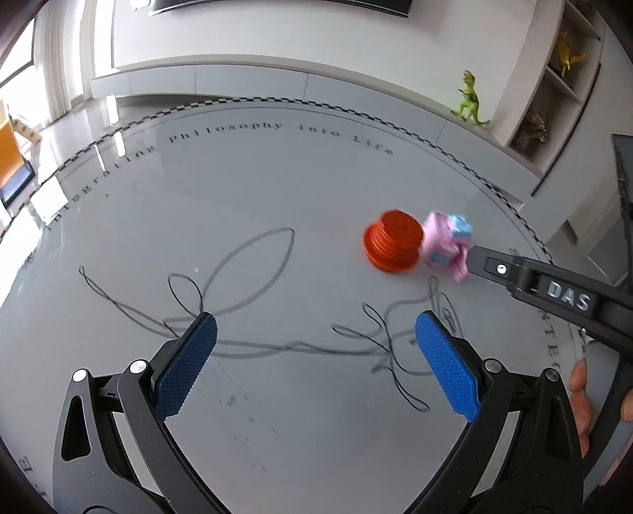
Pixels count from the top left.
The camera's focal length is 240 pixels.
- Please tell me the depth of the point at column 209, row 97 as seen from the camera. (Unit: cm) Answer in JSON.
- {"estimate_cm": 103.2}
- Does the point at column 239, row 333 or the point at column 230, row 423 sit farther from the camera? Answer in JSON.
- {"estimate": "point at column 239, row 333"}
- Out of the point at column 168, row 169 and the point at column 511, row 218, which one is the farther away? Answer in JSON.
- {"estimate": "point at column 511, row 218"}
- Which sits in front relative to the camera, the point at column 395, row 423 or the point at column 405, row 339? Answer in JSON.
- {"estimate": "point at column 395, row 423"}
